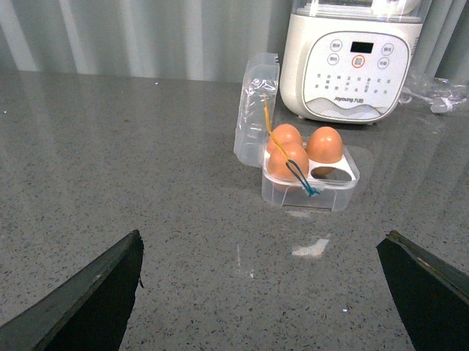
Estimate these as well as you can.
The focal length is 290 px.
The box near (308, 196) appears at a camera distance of 30 cm.
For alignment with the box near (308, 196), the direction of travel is right.
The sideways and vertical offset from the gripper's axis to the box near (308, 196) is 7 cm right and 10 cm down.
